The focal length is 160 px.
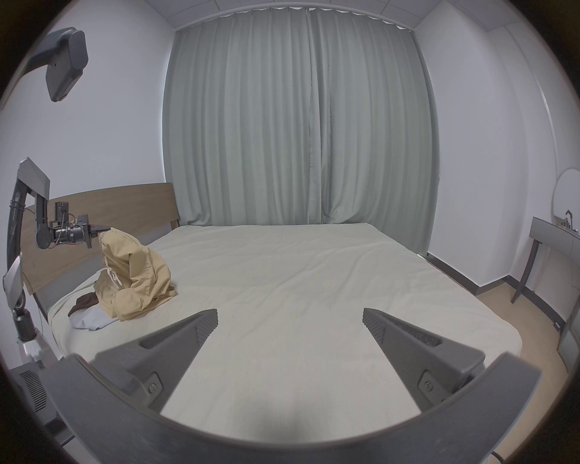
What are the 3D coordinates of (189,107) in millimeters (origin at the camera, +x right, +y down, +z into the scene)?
(-962, -1197, 1094)

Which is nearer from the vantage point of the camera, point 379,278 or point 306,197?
point 379,278

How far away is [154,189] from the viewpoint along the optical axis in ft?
3.68

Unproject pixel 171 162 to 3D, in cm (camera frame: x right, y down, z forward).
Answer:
(-117.6, -68.8, 124.3)

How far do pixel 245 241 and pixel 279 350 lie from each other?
32.36 inches

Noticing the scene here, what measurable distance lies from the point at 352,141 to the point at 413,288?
1240mm

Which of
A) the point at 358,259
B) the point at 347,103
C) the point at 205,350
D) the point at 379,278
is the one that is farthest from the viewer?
the point at 347,103

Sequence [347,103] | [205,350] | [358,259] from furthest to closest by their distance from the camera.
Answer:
[347,103] > [358,259] > [205,350]

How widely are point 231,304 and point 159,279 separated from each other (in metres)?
0.30

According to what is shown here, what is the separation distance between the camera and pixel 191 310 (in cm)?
44.1

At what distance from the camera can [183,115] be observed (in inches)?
44.34

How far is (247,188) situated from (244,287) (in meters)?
1.07

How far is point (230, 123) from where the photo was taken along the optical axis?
118.7cm

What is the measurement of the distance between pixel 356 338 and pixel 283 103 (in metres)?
1.66

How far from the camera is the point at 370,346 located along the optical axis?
30.8 cm

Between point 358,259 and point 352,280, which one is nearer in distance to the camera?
point 352,280

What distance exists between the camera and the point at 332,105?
1.12 meters

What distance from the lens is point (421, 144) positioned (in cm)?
112.3

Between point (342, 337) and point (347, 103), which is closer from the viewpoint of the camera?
point (342, 337)

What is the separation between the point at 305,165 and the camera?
132.8 cm

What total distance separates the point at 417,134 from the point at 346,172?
87.5cm

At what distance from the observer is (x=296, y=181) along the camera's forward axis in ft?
4.52

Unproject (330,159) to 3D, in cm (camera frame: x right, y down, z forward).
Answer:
(37.0, -65.6, 130.4)
